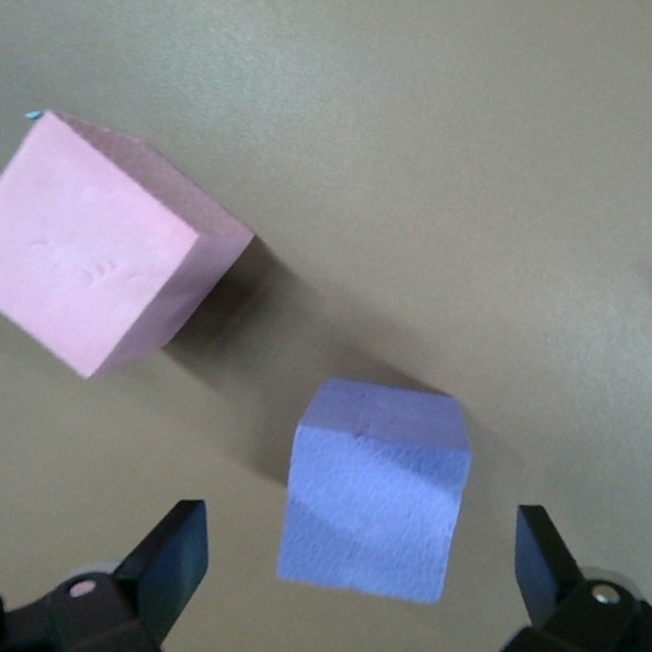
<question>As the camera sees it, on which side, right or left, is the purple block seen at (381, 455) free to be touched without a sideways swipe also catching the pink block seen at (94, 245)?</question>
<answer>Right.</answer>
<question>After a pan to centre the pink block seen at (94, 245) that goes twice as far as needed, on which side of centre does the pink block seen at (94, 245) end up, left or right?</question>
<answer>Right.</answer>
